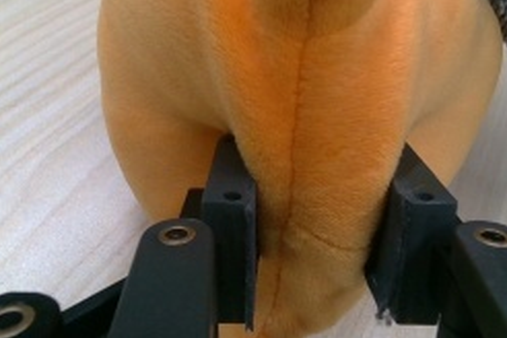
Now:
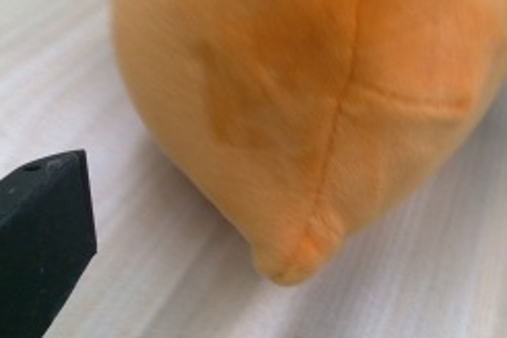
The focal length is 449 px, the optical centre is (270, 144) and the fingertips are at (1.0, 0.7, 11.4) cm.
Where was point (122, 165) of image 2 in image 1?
[111, 222]
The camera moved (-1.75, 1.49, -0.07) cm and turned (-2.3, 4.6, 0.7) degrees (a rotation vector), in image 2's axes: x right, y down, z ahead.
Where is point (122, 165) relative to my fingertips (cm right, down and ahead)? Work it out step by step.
Same point in image 1: (111, 222)
Lens distortion: small
Without the rotation = (111, 222) rotated by (2.3, -4.6, -0.7) degrees = (71, 208)
Shift in x = 71 − 122 = -51 px
Pixels from centre = 71 − 270 = -199 px
Depth = (focal length × move right − pixels from centre × move ahead) ÷ shift = (449 × (-1.75) − (-199) × (-0.07)) ÷ (-51) = (-785.75 − 13.93) ÷ (-51) = -799.68 ÷ (-51) = 15.7 cm
Right of the camera = (x − centre x) × depth ÷ focal length = (122 − 270) × 15.7 ÷ 449 = -5.2 cm
Down from the camera = (y − centre y) × depth ÷ focal length = (165 − 144) × 15.7 ÷ 449 = 0.7 cm
From the fingertips = (right, down, depth) − fingertips = (-5.2, 0.7, 15.7) − (1.0, 0.7, 11.4) = (-6.2, 0.0, 4.3) cm
Between the fingers? no
